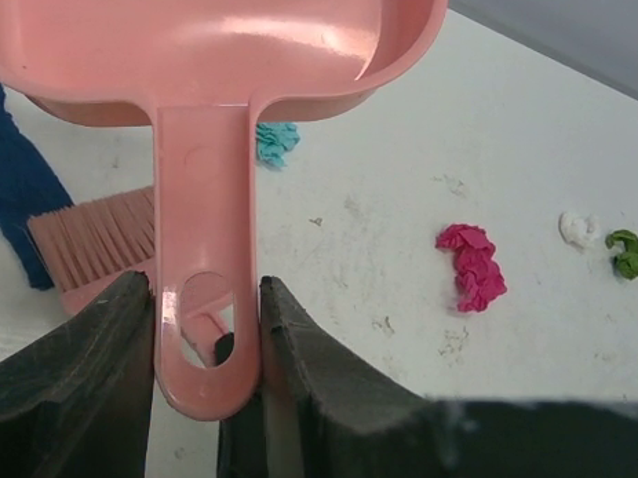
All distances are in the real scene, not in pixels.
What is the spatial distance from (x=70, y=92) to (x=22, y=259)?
0.24 metres

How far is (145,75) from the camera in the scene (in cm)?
16.0

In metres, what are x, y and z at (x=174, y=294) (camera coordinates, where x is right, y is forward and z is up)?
(-0.034, 0.136, -0.013)

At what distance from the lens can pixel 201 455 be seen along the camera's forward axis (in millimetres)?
369

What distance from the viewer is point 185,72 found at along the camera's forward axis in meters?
0.16

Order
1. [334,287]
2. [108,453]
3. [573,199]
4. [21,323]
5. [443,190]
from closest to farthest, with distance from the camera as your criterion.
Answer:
[108,453] < [21,323] < [334,287] < [443,190] < [573,199]

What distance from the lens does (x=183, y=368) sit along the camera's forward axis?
0.14 m

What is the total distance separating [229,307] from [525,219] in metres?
0.50

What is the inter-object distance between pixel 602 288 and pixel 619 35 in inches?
11.50

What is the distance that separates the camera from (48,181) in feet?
1.18

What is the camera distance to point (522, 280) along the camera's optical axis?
575 mm

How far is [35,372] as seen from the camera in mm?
79

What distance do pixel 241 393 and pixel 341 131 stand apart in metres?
0.39

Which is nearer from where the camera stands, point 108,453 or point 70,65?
point 108,453

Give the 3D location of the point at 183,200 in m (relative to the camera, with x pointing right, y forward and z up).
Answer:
(-0.032, 0.138, 0.009)

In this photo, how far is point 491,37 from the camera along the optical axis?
0.66 m

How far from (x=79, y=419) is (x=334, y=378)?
0.03 m

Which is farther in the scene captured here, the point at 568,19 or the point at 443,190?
the point at 568,19

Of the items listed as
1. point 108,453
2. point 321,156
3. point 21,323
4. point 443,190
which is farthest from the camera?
point 443,190

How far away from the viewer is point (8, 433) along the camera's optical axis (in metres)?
0.05

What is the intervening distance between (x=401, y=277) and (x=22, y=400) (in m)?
0.44

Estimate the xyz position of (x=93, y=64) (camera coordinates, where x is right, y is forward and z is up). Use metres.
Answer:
(-0.063, 0.157, 0.049)

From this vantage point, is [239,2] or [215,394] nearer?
[215,394]
